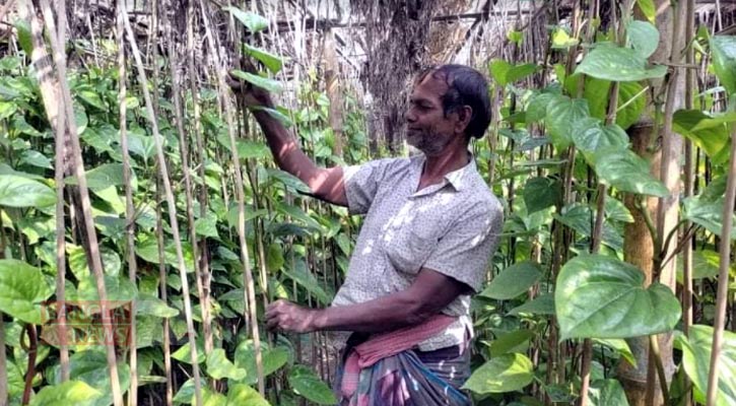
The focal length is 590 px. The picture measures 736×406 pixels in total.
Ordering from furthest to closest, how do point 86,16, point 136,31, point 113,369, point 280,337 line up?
point 136,31 > point 86,16 > point 280,337 > point 113,369

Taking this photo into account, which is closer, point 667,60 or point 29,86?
point 667,60

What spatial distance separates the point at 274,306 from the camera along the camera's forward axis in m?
0.98

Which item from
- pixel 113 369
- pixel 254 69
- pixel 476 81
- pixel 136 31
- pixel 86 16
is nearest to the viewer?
pixel 113 369

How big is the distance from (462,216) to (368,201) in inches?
10.6

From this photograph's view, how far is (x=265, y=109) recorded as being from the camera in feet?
3.00

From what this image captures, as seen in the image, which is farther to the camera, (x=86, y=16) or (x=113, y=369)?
(x=86, y=16)

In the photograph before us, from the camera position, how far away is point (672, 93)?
588mm

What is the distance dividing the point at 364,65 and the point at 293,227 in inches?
134

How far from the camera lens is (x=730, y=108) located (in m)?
0.50

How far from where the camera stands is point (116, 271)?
1.03m

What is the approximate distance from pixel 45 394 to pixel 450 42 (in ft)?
14.8

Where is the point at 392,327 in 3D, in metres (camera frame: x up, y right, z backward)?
(-0.22, 0.04, -1.05)

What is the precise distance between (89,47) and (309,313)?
1715 millimetres

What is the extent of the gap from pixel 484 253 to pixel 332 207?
885mm

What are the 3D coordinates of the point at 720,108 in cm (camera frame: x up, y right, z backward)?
(29, 108, -182)

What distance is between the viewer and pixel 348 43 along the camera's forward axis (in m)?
4.29

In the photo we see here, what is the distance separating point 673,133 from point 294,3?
139cm

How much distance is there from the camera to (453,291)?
105 cm

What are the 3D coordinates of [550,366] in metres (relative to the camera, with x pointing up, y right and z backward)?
(-0.25, 0.28, -0.92)

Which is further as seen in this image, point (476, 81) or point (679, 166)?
point (476, 81)

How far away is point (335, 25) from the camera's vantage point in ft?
9.78

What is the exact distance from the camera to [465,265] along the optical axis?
40.9 inches
